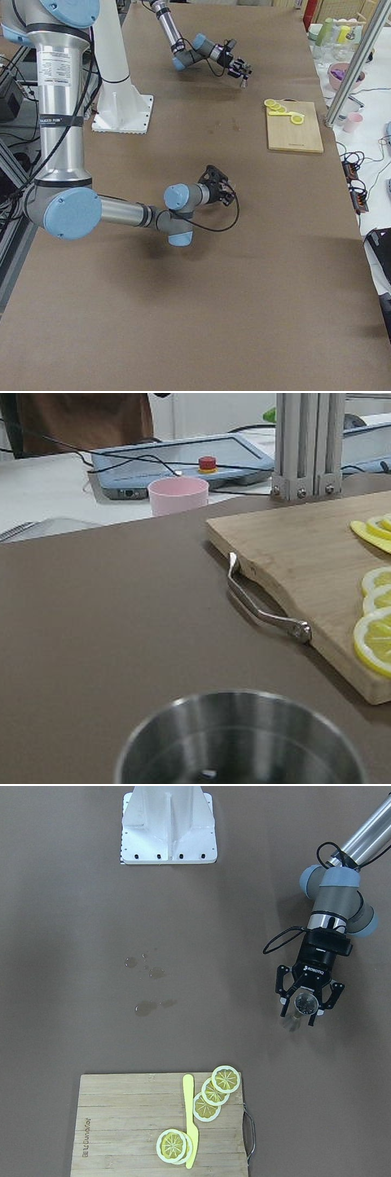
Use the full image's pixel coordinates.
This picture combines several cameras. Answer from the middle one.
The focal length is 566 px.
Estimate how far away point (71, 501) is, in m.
0.905
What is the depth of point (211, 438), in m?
1.110
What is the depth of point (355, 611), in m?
0.342
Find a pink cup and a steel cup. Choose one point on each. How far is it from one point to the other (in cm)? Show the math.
Pink cup: pixel (178, 494), depth ≈ 73.3 cm
Steel cup: pixel (241, 755), depth ≈ 25.1 cm
Gap across the image ≈ 14.7 cm
Depth gap = 73.3 - 25.1 = 48.2 cm
Straight-line distance = √(gap across the image² + depth gap²) = √(14.7² + 48.2²) = 50.4 cm
